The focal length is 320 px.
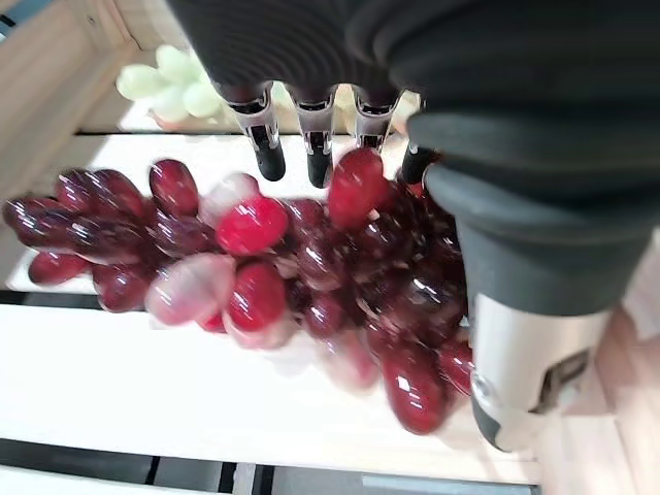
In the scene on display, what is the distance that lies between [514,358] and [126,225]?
0.167 meters

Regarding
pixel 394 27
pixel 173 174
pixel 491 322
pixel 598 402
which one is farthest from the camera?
pixel 173 174

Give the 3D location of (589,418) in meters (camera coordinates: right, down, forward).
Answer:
(0.091, 0.055, 0.119)

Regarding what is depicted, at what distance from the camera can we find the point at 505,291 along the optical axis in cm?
6.6

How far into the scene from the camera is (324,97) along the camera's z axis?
113mm

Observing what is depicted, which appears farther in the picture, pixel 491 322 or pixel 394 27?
pixel 491 322

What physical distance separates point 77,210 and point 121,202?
18 mm

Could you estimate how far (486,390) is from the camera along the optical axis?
0.082 m

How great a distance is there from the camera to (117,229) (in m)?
0.151

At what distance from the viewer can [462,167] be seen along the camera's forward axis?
0.195 feet

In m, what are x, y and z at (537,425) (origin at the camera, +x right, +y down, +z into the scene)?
(0.050, 0.040, 0.083)

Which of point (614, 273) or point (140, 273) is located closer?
point (614, 273)

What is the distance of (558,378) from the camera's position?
0.073 metres

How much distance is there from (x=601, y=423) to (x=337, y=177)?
0.433 ft

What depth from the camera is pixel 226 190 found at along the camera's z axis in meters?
0.147

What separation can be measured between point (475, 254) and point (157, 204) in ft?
0.503

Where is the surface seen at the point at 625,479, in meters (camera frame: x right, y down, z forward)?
(0.091, 0.068, 0.103)

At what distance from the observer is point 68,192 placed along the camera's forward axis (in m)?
0.155

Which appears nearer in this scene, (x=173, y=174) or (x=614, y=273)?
(x=614, y=273)

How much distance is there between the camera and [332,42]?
6.7cm

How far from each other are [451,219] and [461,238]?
77mm

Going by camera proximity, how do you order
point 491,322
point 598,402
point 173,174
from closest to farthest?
point 491,322 < point 598,402 < point 173,174

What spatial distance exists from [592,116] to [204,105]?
0.268 metres
